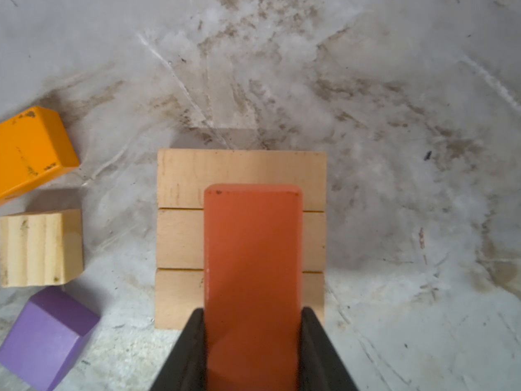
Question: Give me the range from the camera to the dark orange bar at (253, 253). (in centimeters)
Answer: 8.4 cm

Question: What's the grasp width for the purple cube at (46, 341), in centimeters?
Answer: 3.1 cm

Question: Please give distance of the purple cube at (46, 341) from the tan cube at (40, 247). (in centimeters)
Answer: 3.8 cm

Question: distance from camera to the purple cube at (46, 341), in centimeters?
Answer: 12.3 cm

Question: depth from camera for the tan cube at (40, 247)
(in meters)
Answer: 0.124 m

